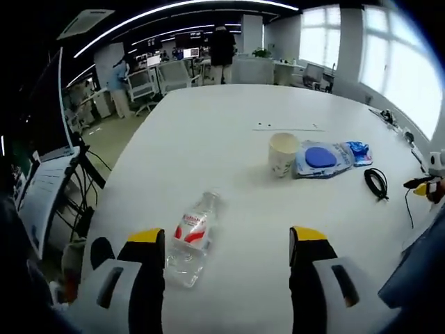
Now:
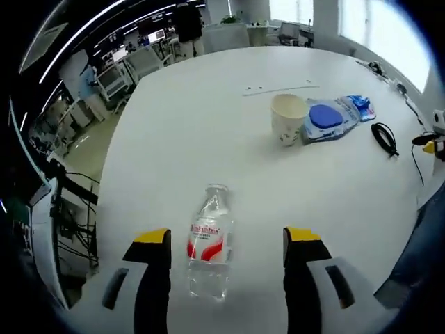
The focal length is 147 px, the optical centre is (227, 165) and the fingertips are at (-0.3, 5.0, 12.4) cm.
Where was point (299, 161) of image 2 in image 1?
[287, 192]
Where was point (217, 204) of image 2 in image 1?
[211, 205]
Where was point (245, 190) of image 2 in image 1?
[235, 204]
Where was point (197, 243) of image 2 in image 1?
[185, 228]
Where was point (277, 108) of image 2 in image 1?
[274, 144]
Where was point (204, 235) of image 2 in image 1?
[193, 223]
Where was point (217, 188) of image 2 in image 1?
[213, 195]
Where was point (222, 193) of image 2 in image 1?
[216, 200]
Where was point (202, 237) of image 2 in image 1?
[191, 225]
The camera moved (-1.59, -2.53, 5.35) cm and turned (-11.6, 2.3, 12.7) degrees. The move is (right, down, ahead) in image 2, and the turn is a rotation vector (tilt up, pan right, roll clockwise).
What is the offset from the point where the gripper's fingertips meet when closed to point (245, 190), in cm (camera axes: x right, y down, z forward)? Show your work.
Match in image 1: (235, 204)
Lens distortion: small
Corrected for the turn = (235, 204) rotated by (11.6, -2.3, -12.7) degrees = (234, 172)
Disparity in y = 172 − 190 = -18 px
Pixels from centre = 172 − 165 = 7 px
Depth = (focal length × move down − pixels from centre × move ahead) ÷ disparity = (147 × (-2.53) − 7 × 5.35) ÷ (-18) = (-371.91 − 37.45) ÷ (-18) = -409.36 ÷ (-18) = 22.7 cm
Right of the camera = (x − centre x) × depth ÷ focal length = (245 − 227) × 22.7 ÷ 147 = 2.8 cm
Down from the camera = (y − centre y) × depth ÷ focal length = (190 − 165) × 22.7 ÷ 147 = 3.9 cm
Offset = (right, down, depth) − fingertips = (2.8, 3.9, 22.7) − (-0.3, 5.0, 12.4) = (3.1, -1.1, 10.3) cm
Is that point where the fingertips would close? no
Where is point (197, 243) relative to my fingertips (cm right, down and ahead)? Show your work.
Match in image 1: (185, 228)
Lens distortion: large, but it mostly cancels out here
Corrected for the turn = (185, 228) rotated by (11.6, -2.3, -12.7) degrees = (193, 204)
Disparity in y = 204 − 243 = -39 px
Pixels from centre = 204 − 165 = 39 px
Depth = (focal length × move down − pixels from centre × move ahead) ÷ disparity = (147 × (-2.53) − 39 × 5.35) ÷ (-39) = (-371.91 − 208.65) ÷ (-39) = -580.56 ÷ (-39) = 14.9 cm
Right of the camera ≈ -3.4 cm
Down from the camera ≈ 8.8 cm
Offset = (right, down, depth) − fingertips = (-3.4, 8.8, 14.9) − (-0.3, 5.0, 12.4) = (-3.1, 3.8, 2.5) cm
Is that point where the fingertips would close? no
